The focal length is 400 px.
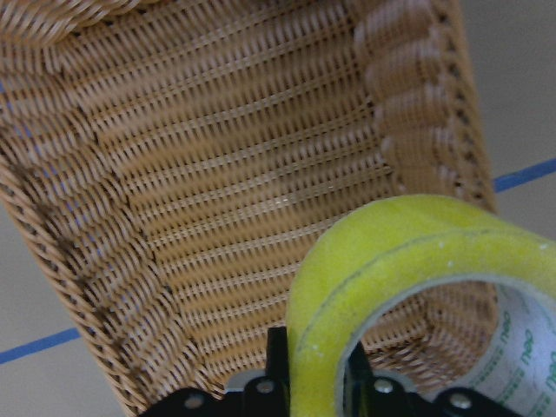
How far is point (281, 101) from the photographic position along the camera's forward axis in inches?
9.90

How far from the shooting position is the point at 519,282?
11.6 centimetres

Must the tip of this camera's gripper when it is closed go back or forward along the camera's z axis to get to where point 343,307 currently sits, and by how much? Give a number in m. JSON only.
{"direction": "back", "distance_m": 0.046}

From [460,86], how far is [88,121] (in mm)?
218

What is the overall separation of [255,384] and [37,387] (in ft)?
1.02

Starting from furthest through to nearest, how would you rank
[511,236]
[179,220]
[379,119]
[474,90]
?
[179,220] → [379,119] → [474,90] → [511,236]

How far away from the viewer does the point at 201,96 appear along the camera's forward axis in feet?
0.82

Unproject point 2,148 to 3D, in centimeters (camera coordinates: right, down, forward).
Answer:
(-14.5, -3.2, 21.0)

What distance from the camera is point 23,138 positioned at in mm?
220

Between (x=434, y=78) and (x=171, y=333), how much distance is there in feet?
0.77

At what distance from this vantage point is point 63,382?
33.2 cm

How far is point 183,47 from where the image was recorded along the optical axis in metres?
0.24

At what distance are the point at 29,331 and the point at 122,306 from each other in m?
0.12

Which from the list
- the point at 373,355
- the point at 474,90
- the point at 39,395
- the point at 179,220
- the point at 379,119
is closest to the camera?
the point at 474,90

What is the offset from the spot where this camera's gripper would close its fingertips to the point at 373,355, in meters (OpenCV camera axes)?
(0.057, 0.052, 0.142)

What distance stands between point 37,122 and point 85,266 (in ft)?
0.28

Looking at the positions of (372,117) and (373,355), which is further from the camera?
(373,355)

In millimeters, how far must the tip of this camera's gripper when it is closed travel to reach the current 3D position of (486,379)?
73

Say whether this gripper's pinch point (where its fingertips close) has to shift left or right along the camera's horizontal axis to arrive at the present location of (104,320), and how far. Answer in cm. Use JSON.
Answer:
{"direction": "left", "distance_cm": 11.8}

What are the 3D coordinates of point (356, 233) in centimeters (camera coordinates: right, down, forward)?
(2.5, 0.8, 13.3)

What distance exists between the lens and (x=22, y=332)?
1.032 feet

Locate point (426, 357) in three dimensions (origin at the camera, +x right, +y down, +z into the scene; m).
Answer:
(0.105, 0.106, 0.290)

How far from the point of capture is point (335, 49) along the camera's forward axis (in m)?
0.24

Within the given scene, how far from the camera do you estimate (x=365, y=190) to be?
0.27 meters

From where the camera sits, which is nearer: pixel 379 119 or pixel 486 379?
pixel 486 379

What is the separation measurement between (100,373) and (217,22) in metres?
0.28

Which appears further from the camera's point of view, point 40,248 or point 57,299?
point 57,299
